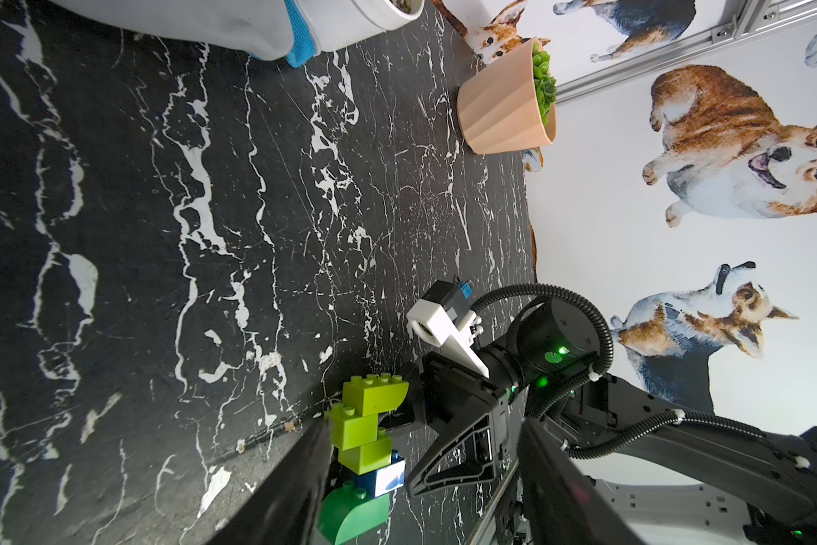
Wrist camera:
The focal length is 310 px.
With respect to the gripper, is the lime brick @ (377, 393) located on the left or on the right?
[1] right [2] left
2
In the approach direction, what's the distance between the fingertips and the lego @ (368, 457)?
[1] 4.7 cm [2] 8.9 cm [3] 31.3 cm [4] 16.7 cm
2
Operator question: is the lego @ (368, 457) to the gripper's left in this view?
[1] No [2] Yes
2
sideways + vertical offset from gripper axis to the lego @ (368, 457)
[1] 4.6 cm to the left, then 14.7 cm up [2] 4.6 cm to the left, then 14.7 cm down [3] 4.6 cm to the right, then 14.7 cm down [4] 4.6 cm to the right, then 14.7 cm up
2
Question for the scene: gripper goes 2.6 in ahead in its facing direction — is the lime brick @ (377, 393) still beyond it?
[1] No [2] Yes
2
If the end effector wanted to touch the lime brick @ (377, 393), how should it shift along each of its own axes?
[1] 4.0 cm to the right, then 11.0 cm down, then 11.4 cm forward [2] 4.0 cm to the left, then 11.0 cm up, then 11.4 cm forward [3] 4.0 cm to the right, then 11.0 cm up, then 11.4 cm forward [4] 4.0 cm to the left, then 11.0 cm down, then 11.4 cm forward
4
